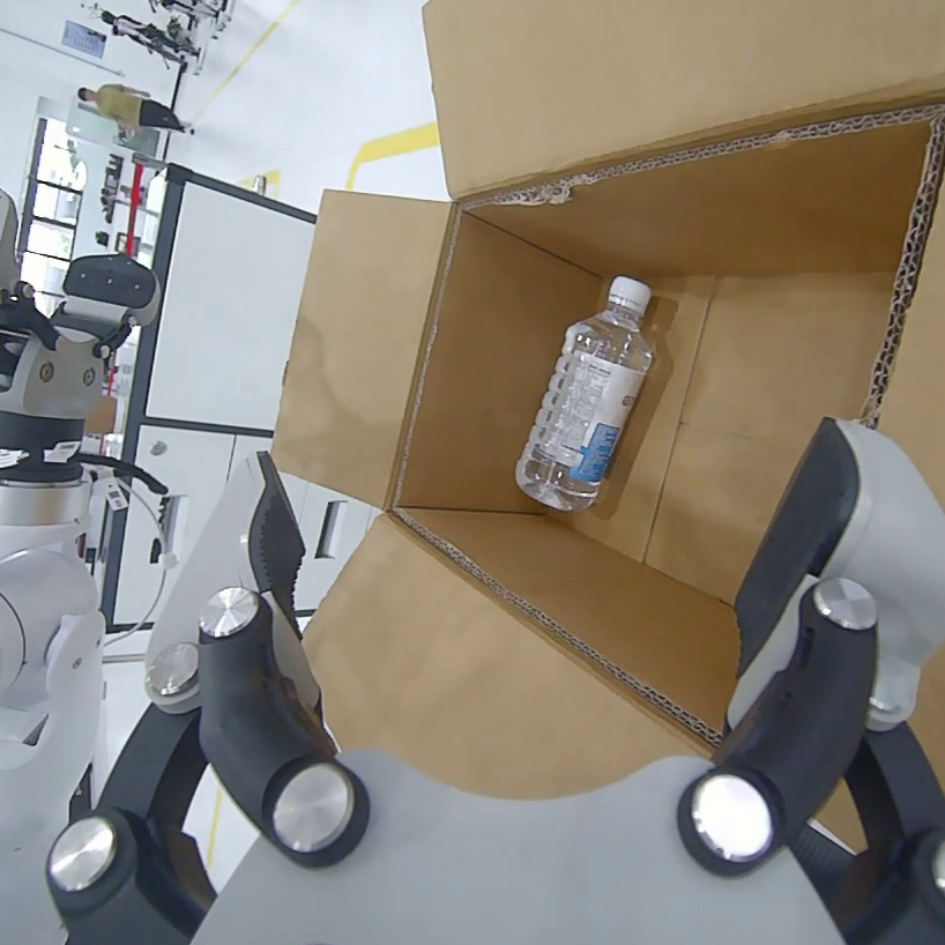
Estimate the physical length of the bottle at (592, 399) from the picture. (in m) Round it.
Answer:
0.18 meters
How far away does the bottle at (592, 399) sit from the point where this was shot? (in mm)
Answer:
418 millimeters
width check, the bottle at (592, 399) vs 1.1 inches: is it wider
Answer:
Yep
